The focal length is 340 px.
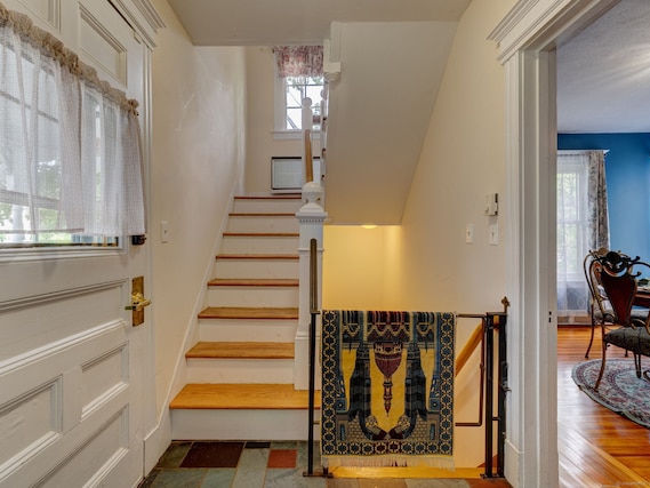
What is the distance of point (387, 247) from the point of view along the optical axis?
4.46 metres

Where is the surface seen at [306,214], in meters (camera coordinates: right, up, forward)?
(-0.11, 0.18, 2.08)

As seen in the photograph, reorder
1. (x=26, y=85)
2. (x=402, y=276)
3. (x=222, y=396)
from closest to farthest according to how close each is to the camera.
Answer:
(x=26, y=85)
(x=222, y=396)
(x=402, y=276)

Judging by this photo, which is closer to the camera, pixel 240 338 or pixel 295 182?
pixel 240 338

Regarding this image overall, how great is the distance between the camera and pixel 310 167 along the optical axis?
2.77m

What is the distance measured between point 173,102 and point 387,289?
130 inches

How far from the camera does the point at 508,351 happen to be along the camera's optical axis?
1612 millimetres

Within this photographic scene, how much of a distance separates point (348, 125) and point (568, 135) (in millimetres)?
3958

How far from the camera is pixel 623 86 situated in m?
3.40

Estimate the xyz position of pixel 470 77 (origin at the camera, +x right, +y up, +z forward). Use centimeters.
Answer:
(83, 96, 201)

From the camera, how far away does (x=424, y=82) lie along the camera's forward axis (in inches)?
97.3

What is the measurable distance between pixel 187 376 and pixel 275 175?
338cm

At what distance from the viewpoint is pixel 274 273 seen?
2920 mm

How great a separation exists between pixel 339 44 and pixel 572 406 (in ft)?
10.2

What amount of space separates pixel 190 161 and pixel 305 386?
1665mm

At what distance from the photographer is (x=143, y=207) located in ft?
4.87

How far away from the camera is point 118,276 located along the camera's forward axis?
4.63ft

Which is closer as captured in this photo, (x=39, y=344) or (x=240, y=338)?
(x=39, y=344)

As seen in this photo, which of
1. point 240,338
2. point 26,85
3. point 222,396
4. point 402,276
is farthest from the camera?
point 402,276

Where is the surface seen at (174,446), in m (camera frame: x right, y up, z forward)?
(-0.84, -1.12, 1.87)

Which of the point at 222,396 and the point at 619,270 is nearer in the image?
the point at 222,396

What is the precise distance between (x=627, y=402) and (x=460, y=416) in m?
1.48

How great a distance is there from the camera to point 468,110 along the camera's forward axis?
6.60 ft
